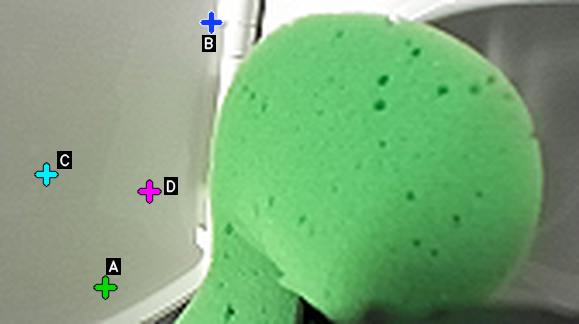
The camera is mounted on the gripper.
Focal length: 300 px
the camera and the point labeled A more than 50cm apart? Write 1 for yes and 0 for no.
0

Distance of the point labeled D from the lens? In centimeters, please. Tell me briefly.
I'd estimate 23.9cm.

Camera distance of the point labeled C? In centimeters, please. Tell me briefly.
About 19.7cm.

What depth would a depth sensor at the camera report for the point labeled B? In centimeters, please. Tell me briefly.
Looks like 22.4cm.

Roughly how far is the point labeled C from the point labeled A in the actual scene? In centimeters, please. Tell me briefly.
That's roughly 10.5cm.

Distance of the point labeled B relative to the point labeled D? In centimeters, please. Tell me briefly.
Estimated: 13.9cm.

